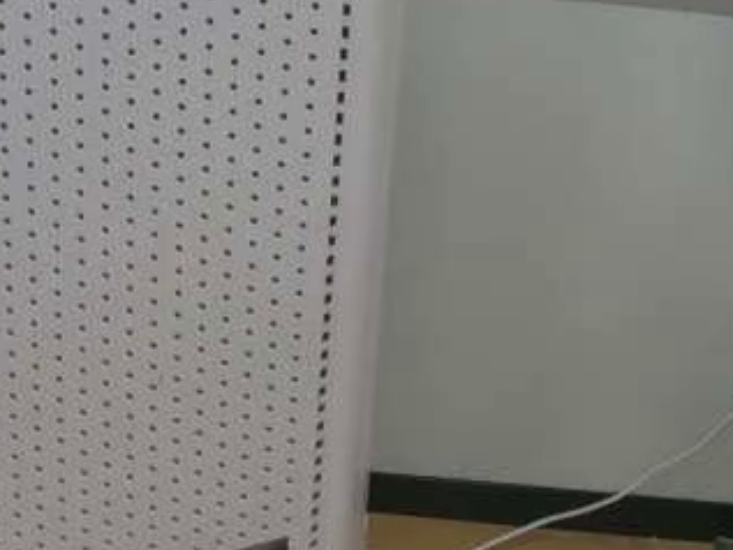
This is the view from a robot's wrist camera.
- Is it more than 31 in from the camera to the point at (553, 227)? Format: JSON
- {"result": true}
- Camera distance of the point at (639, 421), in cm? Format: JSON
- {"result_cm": 118.8}
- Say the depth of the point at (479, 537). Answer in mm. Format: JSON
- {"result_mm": 1185}
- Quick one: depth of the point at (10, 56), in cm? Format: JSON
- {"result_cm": 63.6}
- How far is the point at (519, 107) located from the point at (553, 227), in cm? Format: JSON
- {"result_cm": 15.6}
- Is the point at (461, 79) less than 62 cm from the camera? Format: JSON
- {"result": false}
